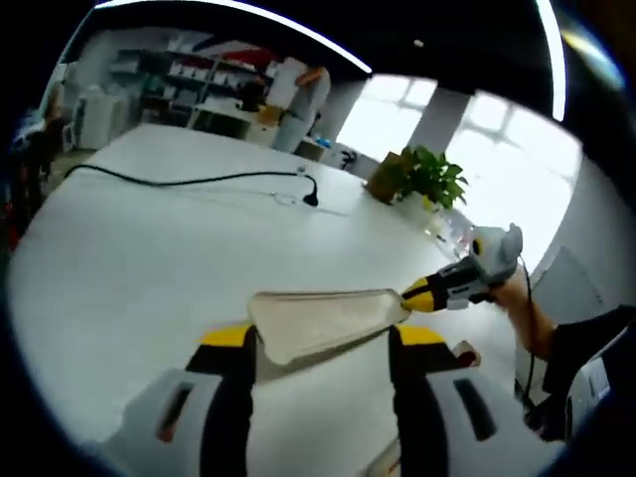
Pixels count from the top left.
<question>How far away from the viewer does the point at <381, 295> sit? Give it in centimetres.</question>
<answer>about 26.6 centimetres</answer>
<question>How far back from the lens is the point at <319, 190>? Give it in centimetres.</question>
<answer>about 61.8 centimetres</answer>
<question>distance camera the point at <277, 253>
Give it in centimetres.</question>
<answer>about 26.2 centimetres</answer>
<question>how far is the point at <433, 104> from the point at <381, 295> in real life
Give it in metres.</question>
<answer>about 3.362 metres</answer>
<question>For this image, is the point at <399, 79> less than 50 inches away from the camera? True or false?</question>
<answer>false</answer>
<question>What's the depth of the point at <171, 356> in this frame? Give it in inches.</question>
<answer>about 3.8 inches</answer>
